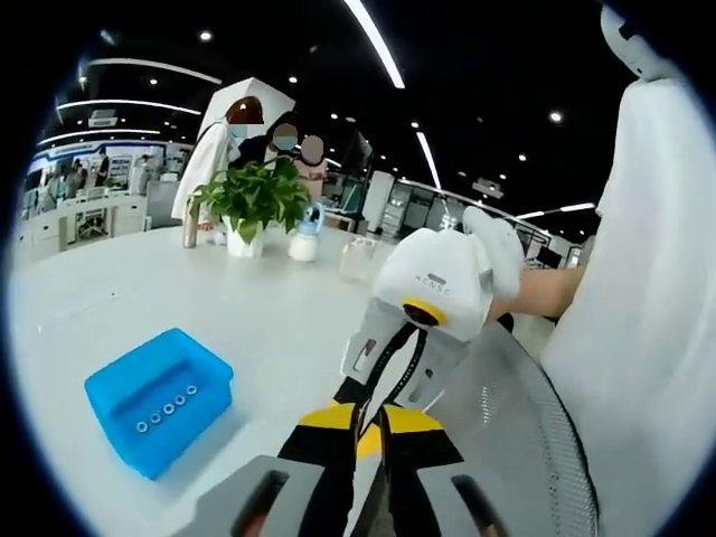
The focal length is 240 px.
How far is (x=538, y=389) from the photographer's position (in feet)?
0.558

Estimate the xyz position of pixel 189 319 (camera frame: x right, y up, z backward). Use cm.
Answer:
(-32.9, -5.1, -32.7)

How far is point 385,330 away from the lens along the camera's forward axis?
0.587 ft

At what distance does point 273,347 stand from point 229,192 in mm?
501

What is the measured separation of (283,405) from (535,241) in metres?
5.943

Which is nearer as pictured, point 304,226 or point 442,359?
point 442,359

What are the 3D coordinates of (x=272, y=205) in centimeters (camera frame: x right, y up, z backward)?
(-29.3, 24.9, -60.8)

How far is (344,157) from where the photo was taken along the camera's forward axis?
159.0 centimetres

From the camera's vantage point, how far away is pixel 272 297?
0.501 metres

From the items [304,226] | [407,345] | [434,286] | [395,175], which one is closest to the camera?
[434,286]

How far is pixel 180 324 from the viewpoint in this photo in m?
0.303

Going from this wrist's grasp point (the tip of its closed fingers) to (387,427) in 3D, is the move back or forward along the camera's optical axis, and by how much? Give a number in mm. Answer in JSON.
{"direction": "back", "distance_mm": 29}

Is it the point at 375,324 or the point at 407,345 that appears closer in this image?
the point at 375,324

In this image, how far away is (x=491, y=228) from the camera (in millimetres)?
120

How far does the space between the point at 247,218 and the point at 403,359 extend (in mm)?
557

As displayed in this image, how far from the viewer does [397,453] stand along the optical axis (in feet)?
0.216

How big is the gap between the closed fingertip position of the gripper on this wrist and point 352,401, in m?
0.060

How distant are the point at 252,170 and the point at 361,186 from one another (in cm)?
150.9

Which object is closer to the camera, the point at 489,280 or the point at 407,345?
the point at 489,280

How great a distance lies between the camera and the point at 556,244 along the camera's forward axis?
4285 mm

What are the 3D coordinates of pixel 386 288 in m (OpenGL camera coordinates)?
(0.007, 0.001, -0.130)

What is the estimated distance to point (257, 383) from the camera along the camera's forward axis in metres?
0.270

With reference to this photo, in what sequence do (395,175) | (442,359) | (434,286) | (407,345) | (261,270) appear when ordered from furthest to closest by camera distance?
(395,175) → (261,270) → (407,345) → (442,359) → (434,286)

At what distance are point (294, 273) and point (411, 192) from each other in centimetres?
535.2

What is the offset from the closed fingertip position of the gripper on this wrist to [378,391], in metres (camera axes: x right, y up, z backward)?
(0.004, -0.088, -0.209)

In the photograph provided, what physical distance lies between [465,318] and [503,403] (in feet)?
0.495

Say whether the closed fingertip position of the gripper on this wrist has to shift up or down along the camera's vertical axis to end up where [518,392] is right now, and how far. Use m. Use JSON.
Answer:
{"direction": "down", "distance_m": 0.046}
